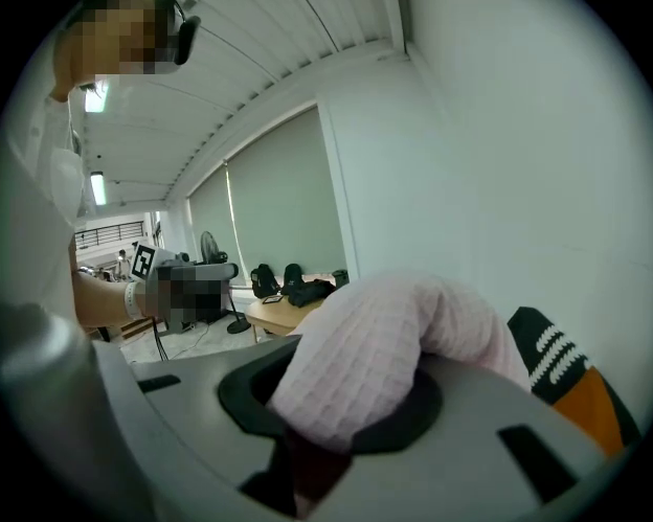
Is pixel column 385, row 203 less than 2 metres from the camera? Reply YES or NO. YES
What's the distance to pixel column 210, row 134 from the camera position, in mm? approximately 1694 millimetres
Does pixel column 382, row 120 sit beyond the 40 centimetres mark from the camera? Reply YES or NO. YES
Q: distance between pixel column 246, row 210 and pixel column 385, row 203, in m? approximately 1.918 metres
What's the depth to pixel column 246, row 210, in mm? approximately 2119 millimetres
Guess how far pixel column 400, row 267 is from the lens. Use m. approximately 1.228 metres
